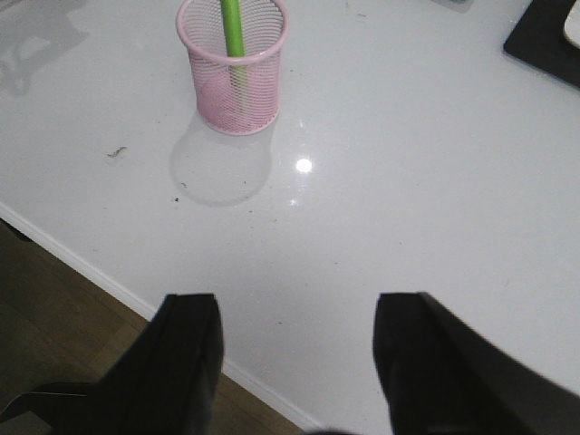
1. Find the real distance, not the image one, between point (x=69, y=14) and the holder seen at (x=237, y=91). Answer in centimetres.
about 25.2 centimetres
2. camera to point (x=38, y=53) longer than camera to the holder seen at (x=237, y=91)? Yes or no?
yes
3. I want to know how far the green marker seen at (x=233, y=27) is from the camera. Answer in centimetres.
about 37.6 centimetres
4. How much distance separates the camera from point (x=16, y=175), in centimetres?
about 39.2 centimetres
5. Can you tell me whether point (x=284, y=336) or point (x=174, y=178) is closer to the camera?
point (x=284, y=336)
6. How far away does point (x=69, y=14) sit from the point where this was shot, in centimetres?
about 48.6 centimetres
